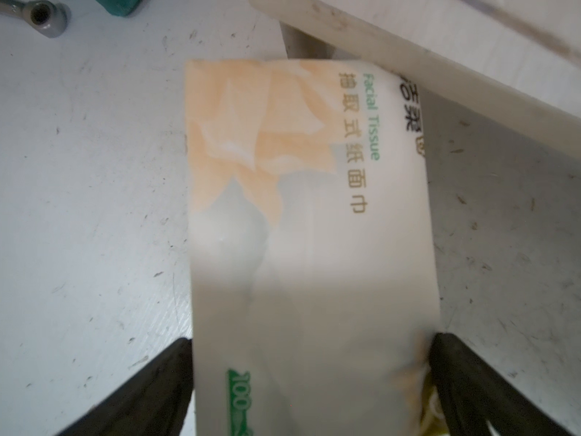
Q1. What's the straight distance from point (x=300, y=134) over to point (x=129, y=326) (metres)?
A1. Around 0.148 metres.

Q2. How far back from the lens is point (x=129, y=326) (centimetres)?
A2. Maybe 15.2 centimetres.

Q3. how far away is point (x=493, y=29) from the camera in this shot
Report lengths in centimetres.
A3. Roughly 6.4 centimetres from the viewpoint.

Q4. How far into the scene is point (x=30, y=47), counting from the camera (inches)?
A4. The depth is 6.7 inches.

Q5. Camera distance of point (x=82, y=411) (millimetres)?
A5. Roughly 152 millimetres.

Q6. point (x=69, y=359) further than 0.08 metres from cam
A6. yes

